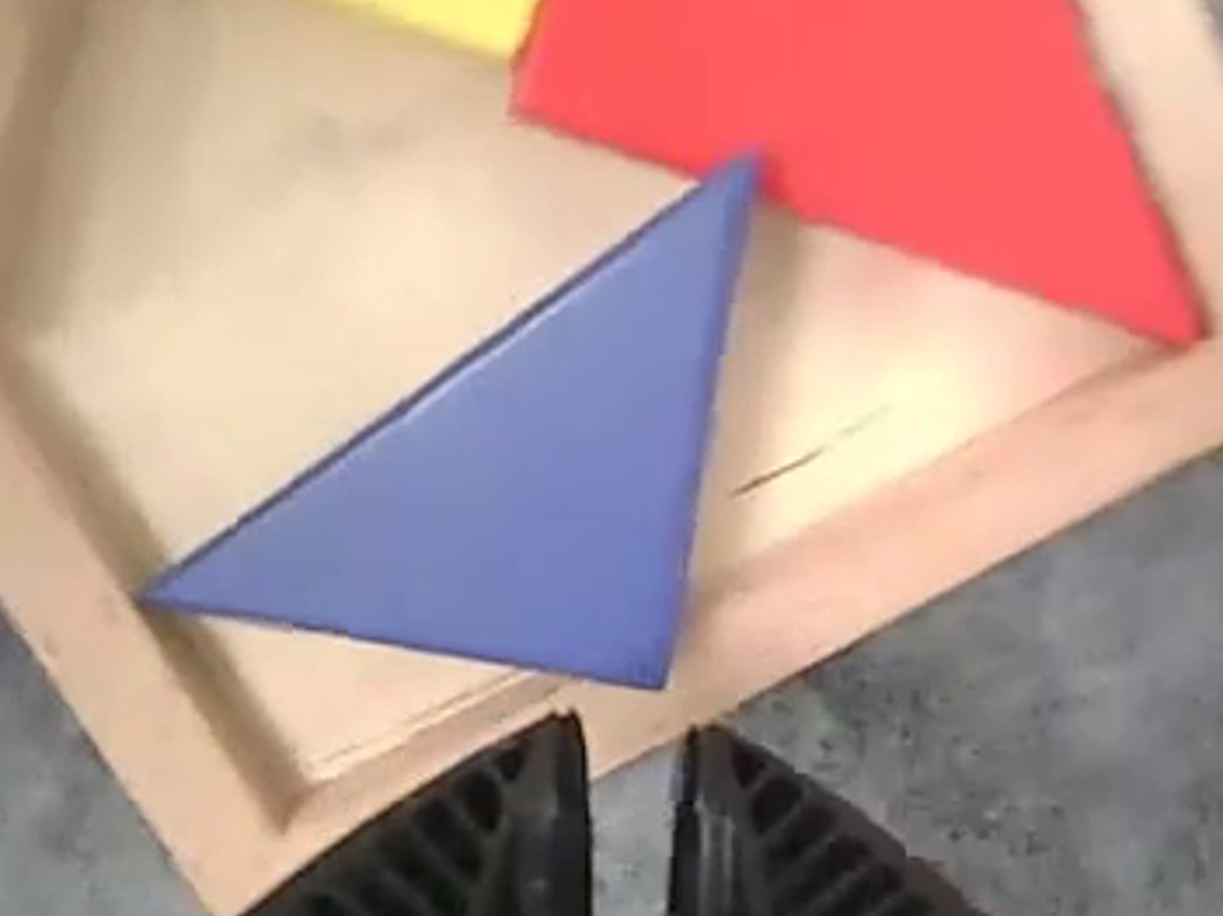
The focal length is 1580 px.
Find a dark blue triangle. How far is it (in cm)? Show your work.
Position in the image: (513, 489)
Opposite edges: (443, 371), (667, 678)
Apparent size = √((667 - 443)² + (678 - 371)²) = 380 px
Physical size ≈ 3.7 cm
Depth = focal length × physical size / apparent size = 1580 × 3.7 / 380 = 15.4 cm
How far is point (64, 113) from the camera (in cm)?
14.1
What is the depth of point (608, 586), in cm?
15.3
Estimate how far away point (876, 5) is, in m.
0.145
